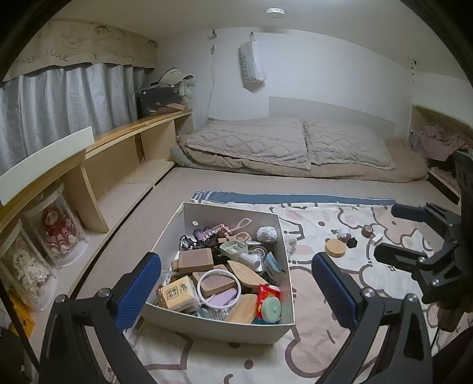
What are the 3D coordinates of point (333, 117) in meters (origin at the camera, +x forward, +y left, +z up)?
(1.102, -0.734, 0.632)

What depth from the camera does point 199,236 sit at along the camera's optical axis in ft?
1.464

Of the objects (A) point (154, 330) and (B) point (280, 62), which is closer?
(A) point (154, 330)

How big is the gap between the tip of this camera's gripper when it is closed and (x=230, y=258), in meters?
0.262

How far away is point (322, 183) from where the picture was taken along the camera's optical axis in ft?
2.886

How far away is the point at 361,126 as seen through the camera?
100.1 centimetres

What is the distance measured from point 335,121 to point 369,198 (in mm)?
676

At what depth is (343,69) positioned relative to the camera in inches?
35.19

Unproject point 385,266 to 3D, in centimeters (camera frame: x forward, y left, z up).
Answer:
(38.1, -45.3, -19.3)

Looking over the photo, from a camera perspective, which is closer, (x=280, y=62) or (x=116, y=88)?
(x=116, y=88)

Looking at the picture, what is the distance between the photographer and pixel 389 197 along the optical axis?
2.334 feet

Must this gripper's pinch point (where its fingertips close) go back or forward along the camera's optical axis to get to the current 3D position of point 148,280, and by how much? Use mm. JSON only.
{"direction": "back", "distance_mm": 40}

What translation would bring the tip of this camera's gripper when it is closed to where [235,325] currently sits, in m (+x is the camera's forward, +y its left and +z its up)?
(0.083, -0.001, -0.138)

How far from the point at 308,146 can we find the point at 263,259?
0.828 m

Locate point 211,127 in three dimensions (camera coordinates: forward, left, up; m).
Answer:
(1.051, 0.140, 0.464)

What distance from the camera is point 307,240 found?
522 mm

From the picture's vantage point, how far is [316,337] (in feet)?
0.859

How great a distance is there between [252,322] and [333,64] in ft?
5.047

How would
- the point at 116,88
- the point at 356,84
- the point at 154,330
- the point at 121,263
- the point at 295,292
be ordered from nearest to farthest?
the point at 154,330
the point at 295,292
the point at 121,263
the point at 116,88
the point at 356,84

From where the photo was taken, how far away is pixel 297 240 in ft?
1.728

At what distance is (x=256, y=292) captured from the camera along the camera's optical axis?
0.322m

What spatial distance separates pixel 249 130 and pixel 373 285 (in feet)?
3.202

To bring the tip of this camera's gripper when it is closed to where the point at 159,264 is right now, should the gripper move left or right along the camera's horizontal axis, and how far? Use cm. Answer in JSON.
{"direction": "left", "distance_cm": 4.9}

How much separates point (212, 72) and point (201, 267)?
4.154 feet

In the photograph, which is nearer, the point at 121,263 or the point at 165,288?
the point at 165,288

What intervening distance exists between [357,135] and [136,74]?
5.114 feet

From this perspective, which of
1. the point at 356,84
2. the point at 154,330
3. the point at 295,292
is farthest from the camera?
the point at 356,84
